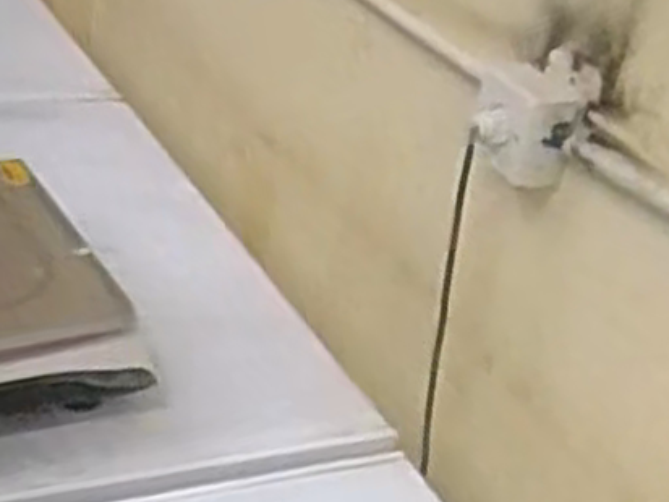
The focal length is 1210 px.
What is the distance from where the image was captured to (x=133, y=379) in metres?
1.03

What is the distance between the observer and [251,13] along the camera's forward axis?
1616 mm

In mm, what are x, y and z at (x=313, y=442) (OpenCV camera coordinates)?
(-19, 171, 1080)

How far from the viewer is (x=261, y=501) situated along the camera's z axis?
100.1cm

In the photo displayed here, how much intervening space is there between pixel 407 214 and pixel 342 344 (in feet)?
0.73

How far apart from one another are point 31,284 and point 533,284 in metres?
0.47

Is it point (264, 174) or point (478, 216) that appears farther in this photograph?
point (264, 174)

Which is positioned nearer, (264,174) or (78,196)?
(78,196)

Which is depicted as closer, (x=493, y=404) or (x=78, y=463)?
(x=78, y=463)

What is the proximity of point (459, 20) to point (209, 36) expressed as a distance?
60.6 cm

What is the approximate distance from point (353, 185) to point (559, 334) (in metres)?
0.43

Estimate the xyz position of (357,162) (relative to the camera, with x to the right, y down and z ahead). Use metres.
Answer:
(0.027, -0.108, 1.477)

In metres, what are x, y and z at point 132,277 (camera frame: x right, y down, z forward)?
(-0.226, 0.030, 1.333)

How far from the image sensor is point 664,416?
105.3 cm

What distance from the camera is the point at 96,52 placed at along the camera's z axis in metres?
2.19

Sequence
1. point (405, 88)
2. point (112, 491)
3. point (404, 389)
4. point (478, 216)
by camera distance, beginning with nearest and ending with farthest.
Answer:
1. point (112, 491)
2. point (478, 216)
3. point (405, 88)
4. point (404, 389)

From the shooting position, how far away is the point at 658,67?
1011mm

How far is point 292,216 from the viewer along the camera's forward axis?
157.4 cm

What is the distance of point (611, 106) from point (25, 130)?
0.80m

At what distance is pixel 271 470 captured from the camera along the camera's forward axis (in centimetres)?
104.0

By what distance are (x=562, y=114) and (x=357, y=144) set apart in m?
0.41

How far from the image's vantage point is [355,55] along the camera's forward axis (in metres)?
1.41

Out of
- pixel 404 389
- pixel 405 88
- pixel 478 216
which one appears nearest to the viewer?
pixel 478 216
